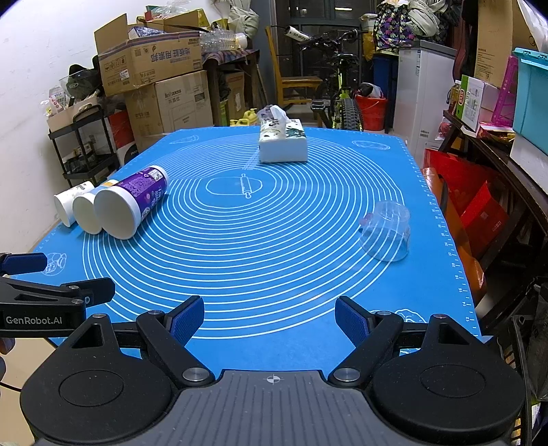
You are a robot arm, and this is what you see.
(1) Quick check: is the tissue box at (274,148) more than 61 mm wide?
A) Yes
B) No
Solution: A)
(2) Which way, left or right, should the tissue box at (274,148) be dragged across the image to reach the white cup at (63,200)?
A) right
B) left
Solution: B)
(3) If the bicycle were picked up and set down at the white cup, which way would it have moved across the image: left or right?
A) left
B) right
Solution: A)
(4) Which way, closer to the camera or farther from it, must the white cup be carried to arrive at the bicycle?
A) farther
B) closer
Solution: A)
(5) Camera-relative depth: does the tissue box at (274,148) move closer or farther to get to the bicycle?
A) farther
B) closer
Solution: A)
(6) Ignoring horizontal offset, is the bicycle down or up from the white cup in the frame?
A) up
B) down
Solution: A)
